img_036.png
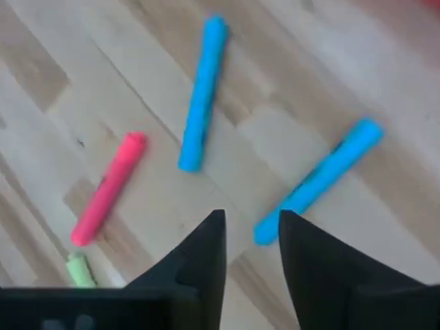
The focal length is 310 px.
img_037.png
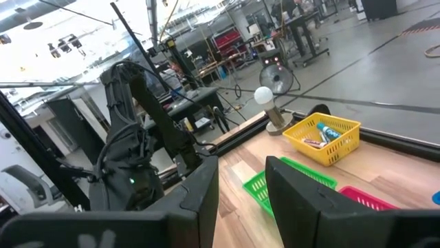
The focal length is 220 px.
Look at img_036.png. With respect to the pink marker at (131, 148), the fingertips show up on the right side of the frame.
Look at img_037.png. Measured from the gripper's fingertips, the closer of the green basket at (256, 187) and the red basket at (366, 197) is the red basket.
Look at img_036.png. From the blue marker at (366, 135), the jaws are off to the left as seen in the photo.
